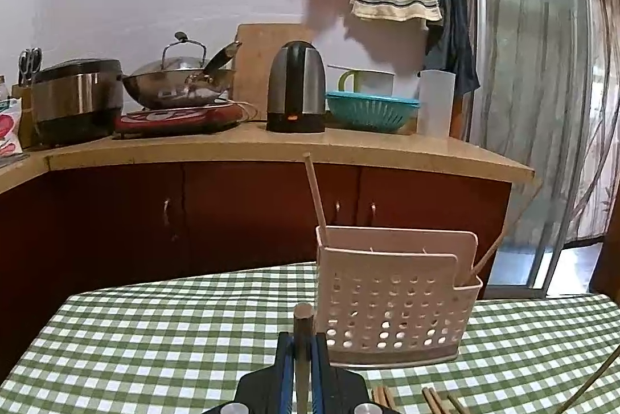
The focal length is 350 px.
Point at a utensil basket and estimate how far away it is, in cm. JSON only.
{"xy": [394, 306], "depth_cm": 34.2}
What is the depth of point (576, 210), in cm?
155.9
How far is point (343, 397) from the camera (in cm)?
8.5
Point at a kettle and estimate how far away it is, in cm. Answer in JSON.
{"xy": [296, 86], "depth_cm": 73.1}
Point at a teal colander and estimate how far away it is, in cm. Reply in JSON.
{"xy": [372, 109], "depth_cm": 88.0}
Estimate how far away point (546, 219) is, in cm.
146.2
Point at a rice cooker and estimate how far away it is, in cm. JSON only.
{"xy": [76, 98], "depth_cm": 69.9}
